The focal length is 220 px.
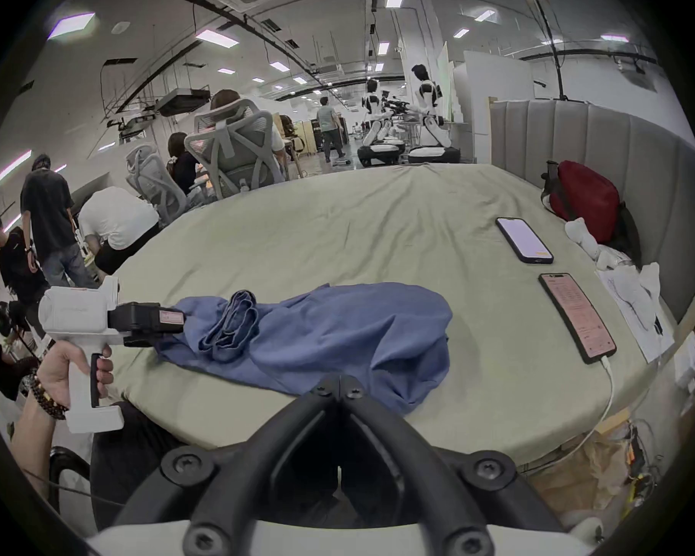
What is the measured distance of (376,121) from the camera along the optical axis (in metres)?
2.990

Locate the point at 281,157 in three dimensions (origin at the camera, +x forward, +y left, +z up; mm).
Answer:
(1261, 438, 803)

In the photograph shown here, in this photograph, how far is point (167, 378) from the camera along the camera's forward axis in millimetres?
211

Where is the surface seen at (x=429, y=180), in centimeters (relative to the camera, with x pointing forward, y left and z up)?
(69.8, -29.4, 35.0)

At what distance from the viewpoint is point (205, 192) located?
153.2cm

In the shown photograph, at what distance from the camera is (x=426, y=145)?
2.681 meters

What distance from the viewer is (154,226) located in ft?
3.394

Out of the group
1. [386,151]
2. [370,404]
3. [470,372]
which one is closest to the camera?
[370,404]

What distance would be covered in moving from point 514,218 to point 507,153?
624 mm

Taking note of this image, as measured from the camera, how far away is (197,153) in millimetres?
910

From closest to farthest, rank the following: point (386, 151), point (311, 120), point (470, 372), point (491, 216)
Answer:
point (470, 372) → point (491, 216) → point (386, 151) → point (311, 120)

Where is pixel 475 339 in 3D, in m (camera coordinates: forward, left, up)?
(0.212, -0.145, -0.069)

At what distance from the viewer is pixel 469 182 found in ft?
2.097

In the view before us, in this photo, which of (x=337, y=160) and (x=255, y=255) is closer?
(x=255, y=255)

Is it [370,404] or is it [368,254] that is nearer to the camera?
[370,404]

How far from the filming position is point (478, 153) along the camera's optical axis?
2.298 m

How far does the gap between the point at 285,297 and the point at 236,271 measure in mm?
168

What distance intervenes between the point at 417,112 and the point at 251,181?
2.308 m

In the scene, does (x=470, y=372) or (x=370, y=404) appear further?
(x=470, y=372)

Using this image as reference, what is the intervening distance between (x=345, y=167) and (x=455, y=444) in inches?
164.77

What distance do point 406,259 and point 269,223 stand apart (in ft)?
1.382

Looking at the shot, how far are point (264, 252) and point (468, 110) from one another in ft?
11.018

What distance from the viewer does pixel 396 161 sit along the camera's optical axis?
3.283m
